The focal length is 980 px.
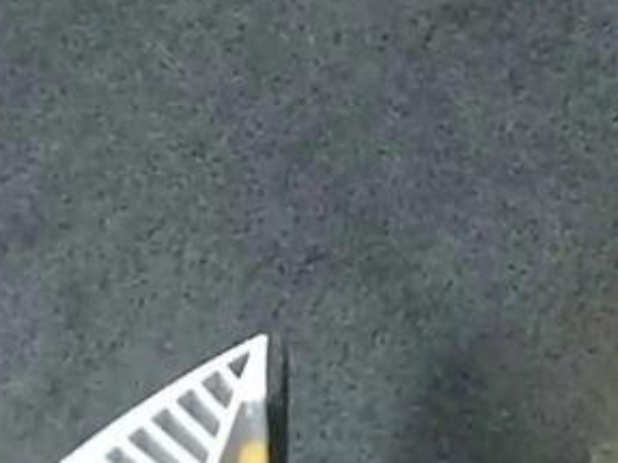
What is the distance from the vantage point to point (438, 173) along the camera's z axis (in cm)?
15.3

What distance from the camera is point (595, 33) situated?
0.496 feet

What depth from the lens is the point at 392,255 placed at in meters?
0.153

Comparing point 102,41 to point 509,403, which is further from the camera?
point 102,41

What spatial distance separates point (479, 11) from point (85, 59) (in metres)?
0.066

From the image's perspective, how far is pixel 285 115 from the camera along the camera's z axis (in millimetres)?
159

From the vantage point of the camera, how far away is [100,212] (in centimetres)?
16.3

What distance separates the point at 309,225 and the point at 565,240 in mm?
40

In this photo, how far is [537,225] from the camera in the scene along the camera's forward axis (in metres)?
0.149

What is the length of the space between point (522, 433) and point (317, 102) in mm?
61

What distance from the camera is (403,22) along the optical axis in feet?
0.516

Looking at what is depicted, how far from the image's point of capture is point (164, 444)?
105 millimetres

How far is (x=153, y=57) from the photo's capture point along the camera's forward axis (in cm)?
16.4

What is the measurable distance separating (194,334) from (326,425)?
0.083 feet

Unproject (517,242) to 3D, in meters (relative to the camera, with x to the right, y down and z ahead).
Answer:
(0.032, 0.002, 0.149)

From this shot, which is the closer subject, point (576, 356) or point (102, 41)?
point (576, 356)

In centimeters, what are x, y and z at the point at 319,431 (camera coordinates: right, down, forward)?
(0.2, 3.1, 15.1)

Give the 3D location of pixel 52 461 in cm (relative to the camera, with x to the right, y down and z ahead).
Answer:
(-4.1, 3.7, 15.8)

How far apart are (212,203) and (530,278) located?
0.052m
